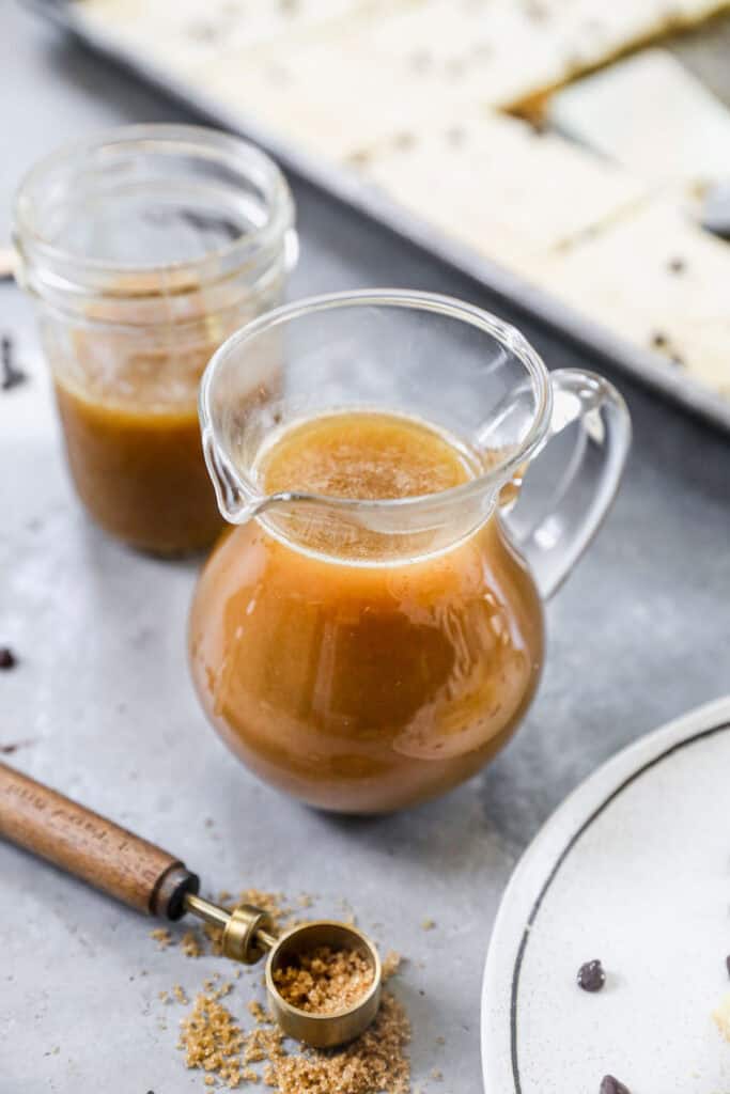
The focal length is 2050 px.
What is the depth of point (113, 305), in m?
0.50
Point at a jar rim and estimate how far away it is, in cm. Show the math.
Pixel: (165, 142)
Endpoints: (13, 208), (286, 186)
Span in the image = sqrt((286 - 13)**2 + (208 - 186)**2) = 274 px
Real span ~ 7.0 cm
Distance = focal length * real span / span in the image = 2050 * 7.0 / 274 = 52.4 cm
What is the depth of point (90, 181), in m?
0.55
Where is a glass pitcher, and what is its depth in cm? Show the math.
Pixel: (386, 540)
Endpoints: (325, 807), (444, 299)
Span in the image = sqrt((444 - 325)**2 + (807 - 299)**2) = 522 px
Real span ~ 11.2 cm
Distance = focal length * real span / span in the image = 2050 * 11.2 / 522 = 44.0 cm
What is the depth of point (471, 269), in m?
0.58
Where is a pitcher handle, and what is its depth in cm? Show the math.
Pixel: (581, 471)
Endpoints: (544, 598), (601, 377)
Span in the image = sqrt((601 - 544)**2 + (598 - 377)**2) = 228 px
Real span ~ 5.4 cm
Distance = focal length * real span / span in the image = 2050 * 5.4 / 228 = 48.6 cm
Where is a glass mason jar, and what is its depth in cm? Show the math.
Pixel: (149, 309)
Endpoints: (133, 545), (162, 125)
Span in the image = sqrt((162 - 133)**2 + (545 - 125)**2) = 421 px
Real span ~ 10.6 cm
Distance = focal length * real span / span in the image = 2050 * 10.6 / 421 = 51.6 cm
